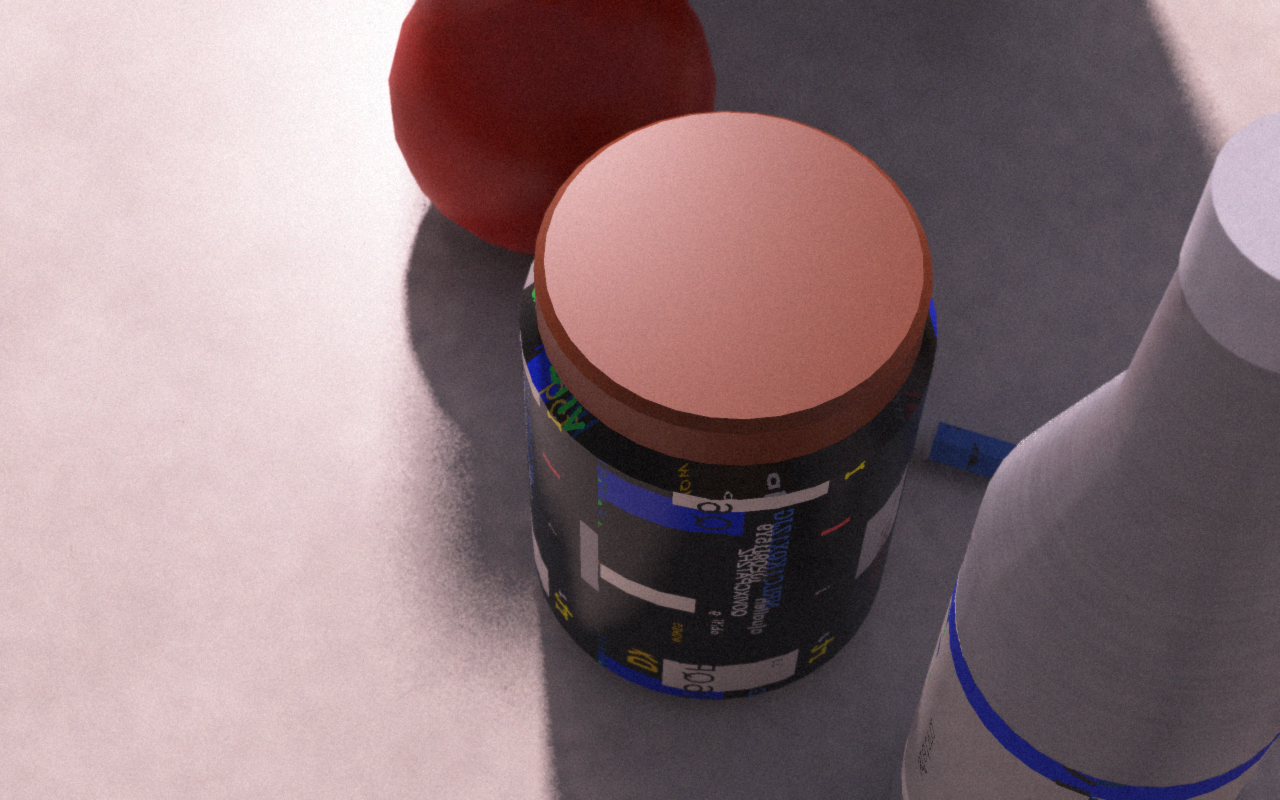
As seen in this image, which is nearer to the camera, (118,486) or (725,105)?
(118,486)

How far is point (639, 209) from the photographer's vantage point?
0.40 meters

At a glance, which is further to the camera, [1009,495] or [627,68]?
[627,68]

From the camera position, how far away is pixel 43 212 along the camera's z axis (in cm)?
54.0

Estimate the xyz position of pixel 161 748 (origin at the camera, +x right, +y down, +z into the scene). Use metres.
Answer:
(-0.107, 0.078, 0.460)

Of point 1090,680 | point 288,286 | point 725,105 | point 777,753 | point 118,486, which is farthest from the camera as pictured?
point 725,105

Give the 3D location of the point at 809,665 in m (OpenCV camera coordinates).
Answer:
(0.038, 0.059, 0.460)

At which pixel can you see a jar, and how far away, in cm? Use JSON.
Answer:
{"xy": [722, 398], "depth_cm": 37.4}

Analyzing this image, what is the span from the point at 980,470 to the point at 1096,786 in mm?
162

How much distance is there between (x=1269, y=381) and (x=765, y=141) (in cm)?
16.1

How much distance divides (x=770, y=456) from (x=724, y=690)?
9.5cm

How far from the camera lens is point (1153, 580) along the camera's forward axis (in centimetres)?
30.0

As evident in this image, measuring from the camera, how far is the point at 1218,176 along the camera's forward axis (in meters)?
0.26

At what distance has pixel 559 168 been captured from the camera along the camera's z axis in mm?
482

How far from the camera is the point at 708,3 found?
58.3cm

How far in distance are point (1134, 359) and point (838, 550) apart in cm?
13.3

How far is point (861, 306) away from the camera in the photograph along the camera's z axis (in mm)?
385

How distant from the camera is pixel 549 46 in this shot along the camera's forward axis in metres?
0.48
